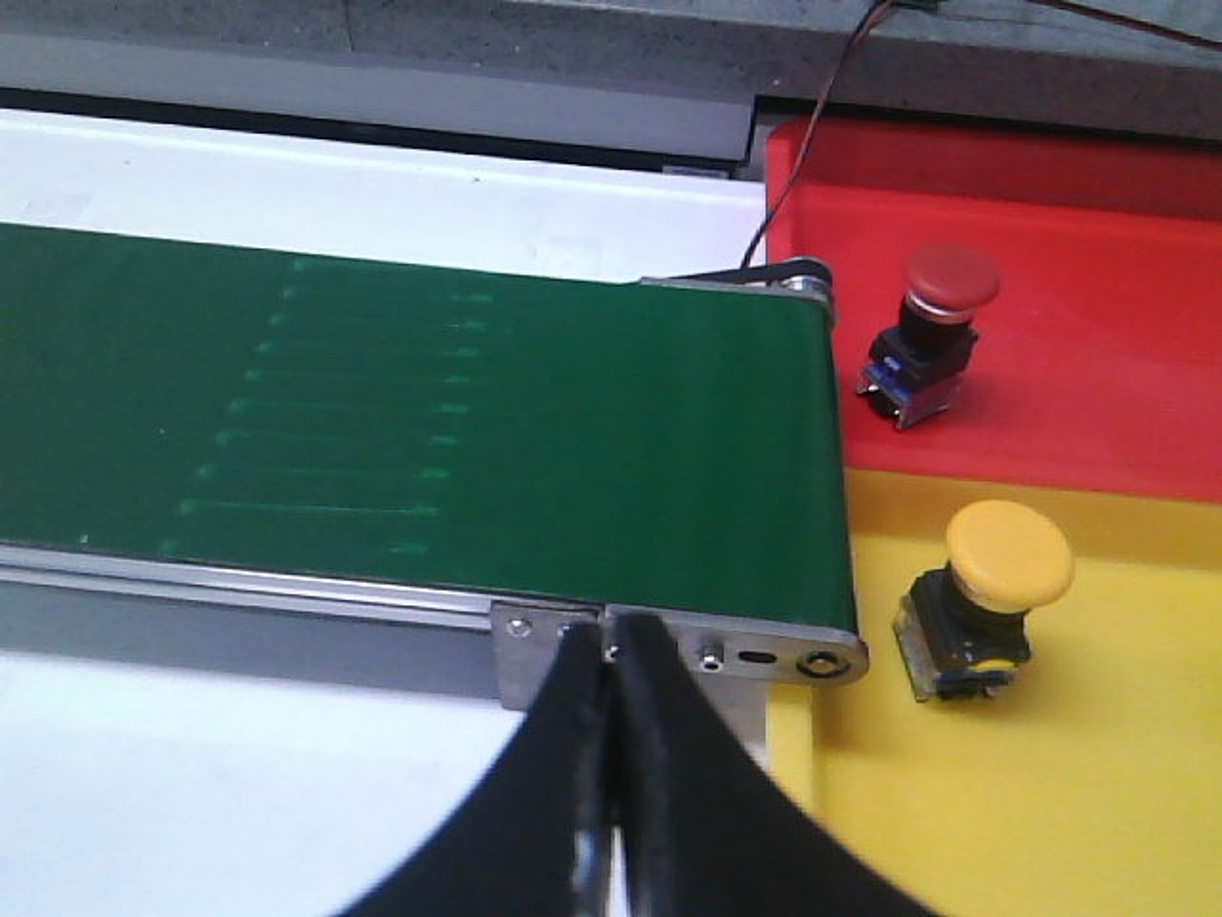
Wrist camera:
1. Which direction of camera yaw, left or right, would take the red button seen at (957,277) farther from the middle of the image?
left
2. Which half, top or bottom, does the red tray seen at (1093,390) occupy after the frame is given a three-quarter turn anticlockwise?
bottom
